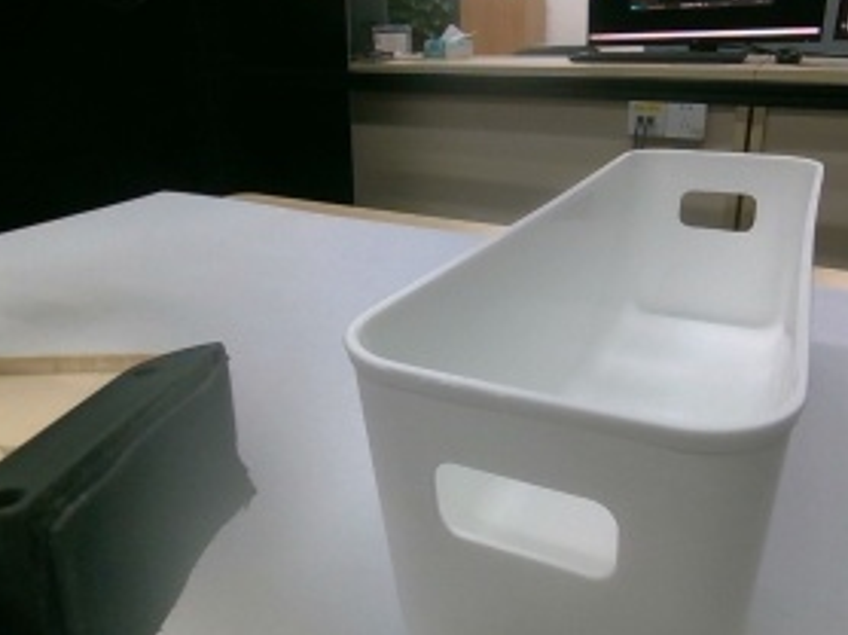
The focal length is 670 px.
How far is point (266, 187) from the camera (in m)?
1.634
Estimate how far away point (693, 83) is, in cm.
112.6
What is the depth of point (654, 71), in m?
1.222
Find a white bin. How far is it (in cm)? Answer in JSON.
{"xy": [584, 367], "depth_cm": 32.4}
